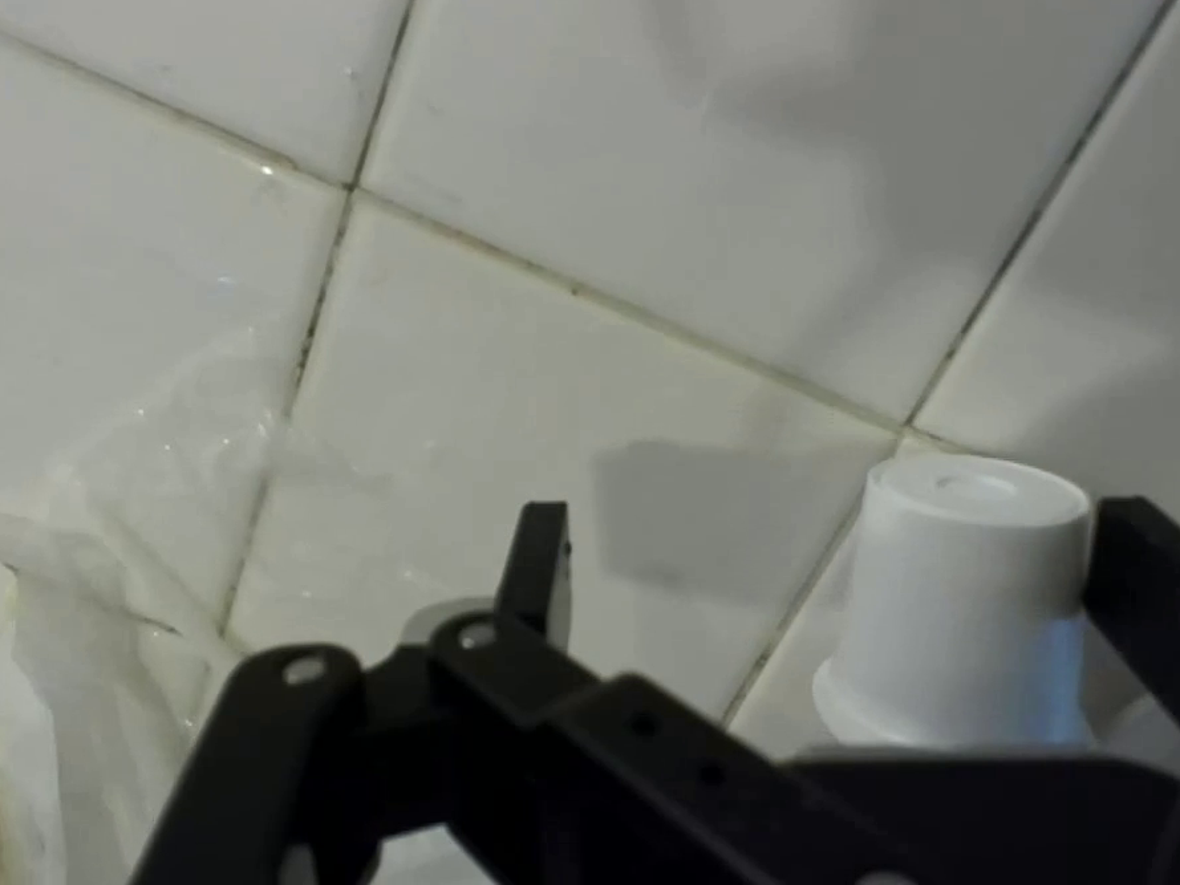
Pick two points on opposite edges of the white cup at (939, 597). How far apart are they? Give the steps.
Actual size ≈ 3.8 cm
Endpoints: (846, 596), (1081, 601)
Apparent size = √((1081 − 846)² + (601 − 596)²) = 235 px
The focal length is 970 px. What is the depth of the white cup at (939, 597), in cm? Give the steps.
Distance from the camera = focal length × actual size ÷ apparent size = 970 × 3.8 ÷ 235 = 15.7 cm
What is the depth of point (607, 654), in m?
0.210
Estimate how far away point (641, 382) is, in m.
0.183
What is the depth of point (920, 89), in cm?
15.8
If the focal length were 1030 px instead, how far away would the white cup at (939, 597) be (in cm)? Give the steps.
Distance from the camera = focal length × actual size ÷ apparent size = 1030 × 3.8 ÷ 235 = 16.7 cm
